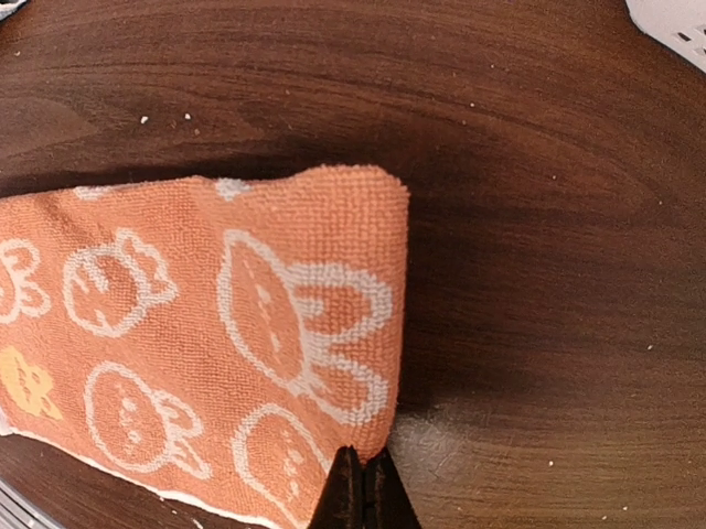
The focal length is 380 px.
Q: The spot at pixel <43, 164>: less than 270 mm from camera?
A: Yes.
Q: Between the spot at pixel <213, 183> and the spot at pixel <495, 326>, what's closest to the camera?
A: spot at pixel <213, 183>
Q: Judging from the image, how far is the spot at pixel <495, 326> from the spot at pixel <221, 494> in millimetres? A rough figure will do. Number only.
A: 122
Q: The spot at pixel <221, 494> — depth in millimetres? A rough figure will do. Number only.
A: 122
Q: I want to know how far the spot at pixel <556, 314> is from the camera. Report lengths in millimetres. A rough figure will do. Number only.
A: 115
